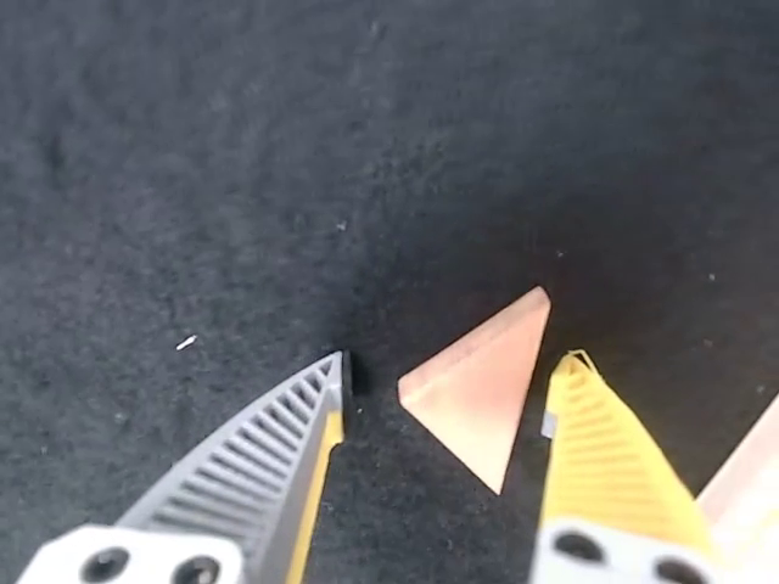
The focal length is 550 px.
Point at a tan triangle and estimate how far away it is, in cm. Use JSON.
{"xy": [477, 387], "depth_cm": 11.1}
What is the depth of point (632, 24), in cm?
8.0
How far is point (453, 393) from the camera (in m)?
0.112
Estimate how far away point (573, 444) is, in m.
0.096
